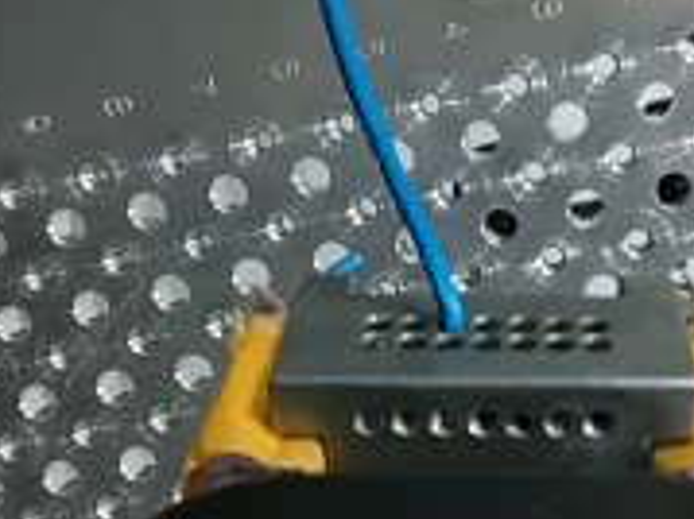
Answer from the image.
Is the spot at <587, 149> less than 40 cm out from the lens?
Yes.
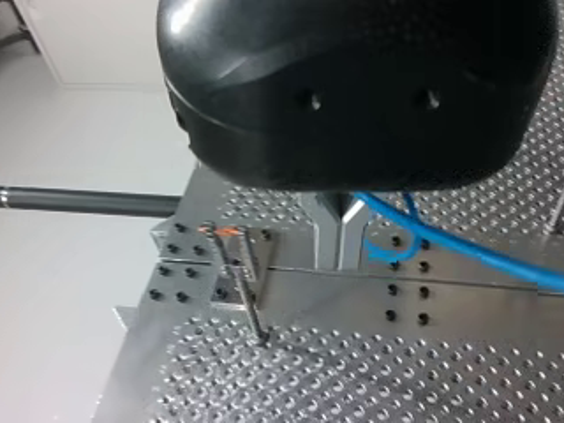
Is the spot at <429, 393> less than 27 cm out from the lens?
No.
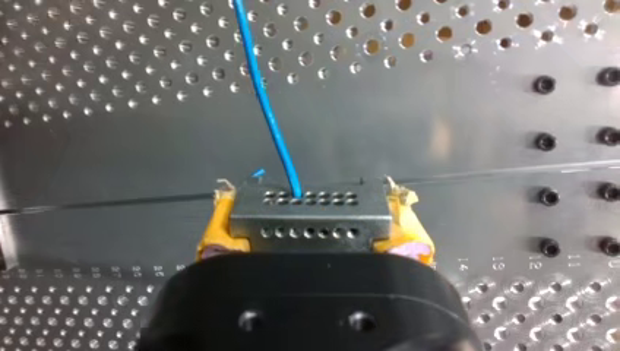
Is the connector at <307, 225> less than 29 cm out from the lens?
Yes.
